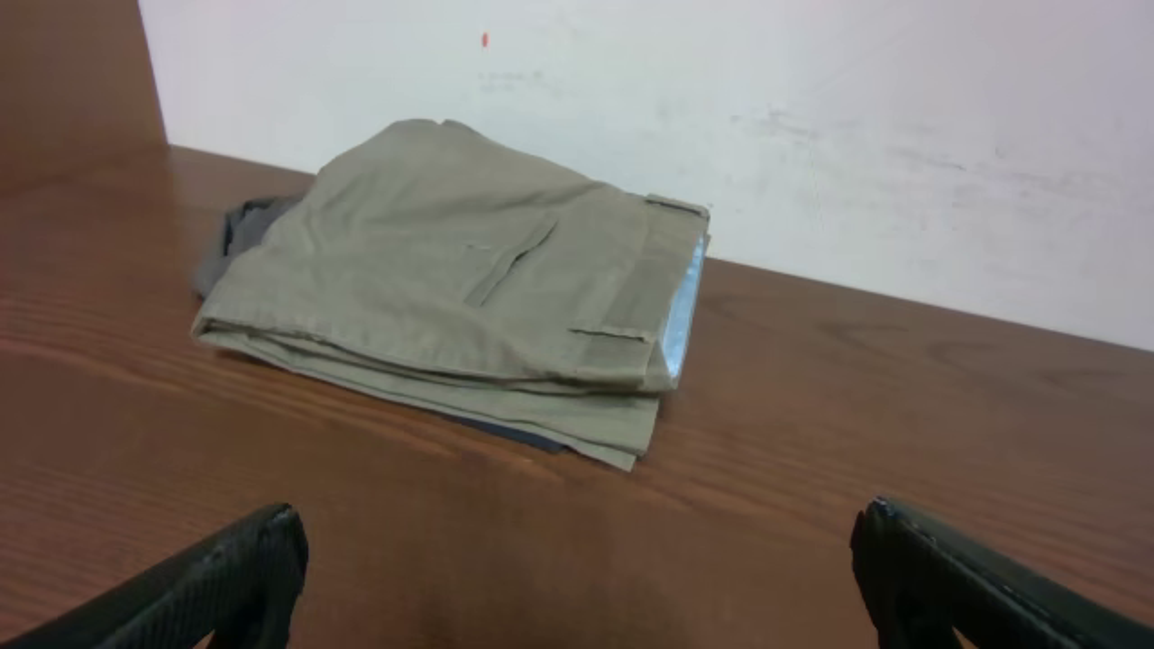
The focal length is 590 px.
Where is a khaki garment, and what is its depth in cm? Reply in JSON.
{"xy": [458, 282], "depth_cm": 37.0}
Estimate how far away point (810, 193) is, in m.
0.558
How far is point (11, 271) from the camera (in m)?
0.406
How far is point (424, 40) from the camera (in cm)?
54.0
